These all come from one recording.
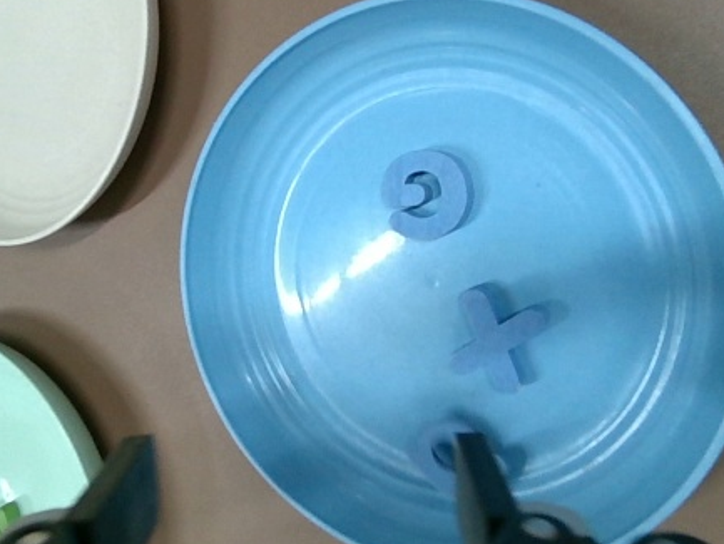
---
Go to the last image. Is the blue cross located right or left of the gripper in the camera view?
right
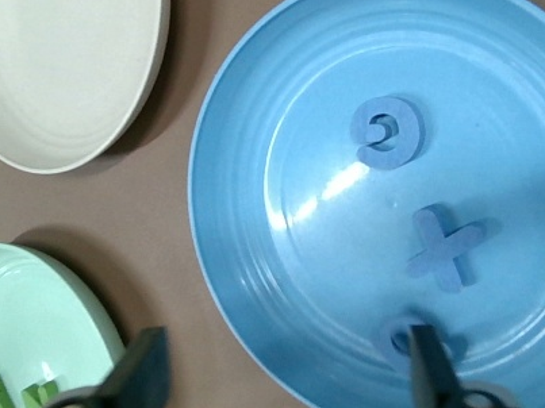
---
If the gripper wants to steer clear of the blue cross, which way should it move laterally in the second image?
left
